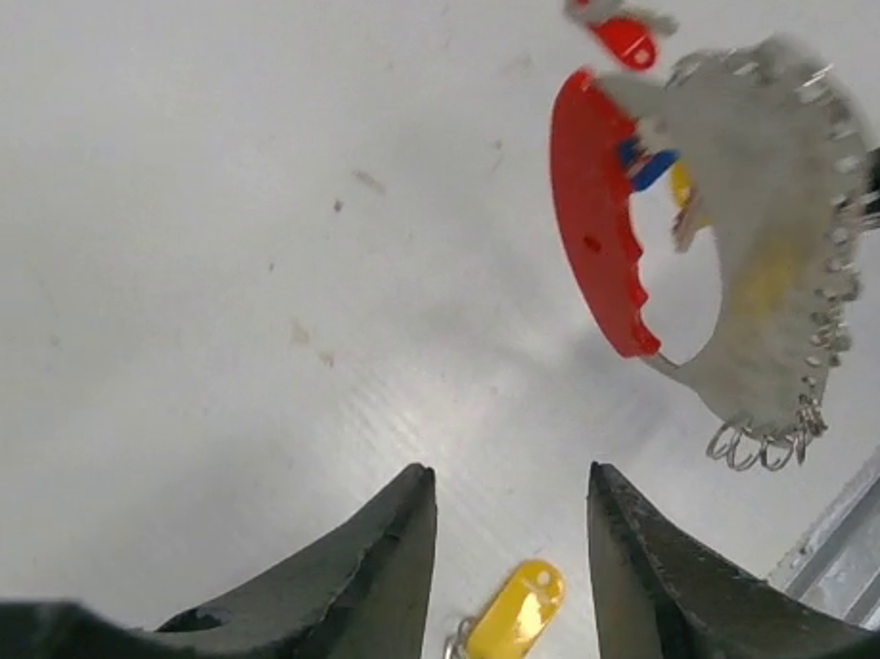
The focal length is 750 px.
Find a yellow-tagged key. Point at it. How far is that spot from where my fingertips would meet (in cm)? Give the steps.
Where the fingertips would meet: at (514, 476), depth: about 14.9 cm
Yellow-tagged key: at (524, 606), depth: about 28.5 cm
Ahead = object depth - fingertip depth = 28.5 - 14.9 = 13.6 cm
Right of the fingertips: about 0.4 cm
Down from the fingertips: about 6.6 cm
Distance = sqrt(ahead^2 + right^2 + down^2) = sqrt(13.6^2 + 0.4^2 + 6.6^2) = 15.1 cm
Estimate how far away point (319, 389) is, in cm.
28.0
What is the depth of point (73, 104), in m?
0.271
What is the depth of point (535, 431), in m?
0.300
